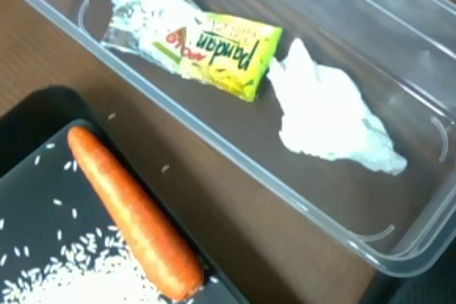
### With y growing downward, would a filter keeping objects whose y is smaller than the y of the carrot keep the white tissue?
Yes.

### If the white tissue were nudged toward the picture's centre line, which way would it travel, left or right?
Left.

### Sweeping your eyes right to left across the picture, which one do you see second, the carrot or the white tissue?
The carrot.

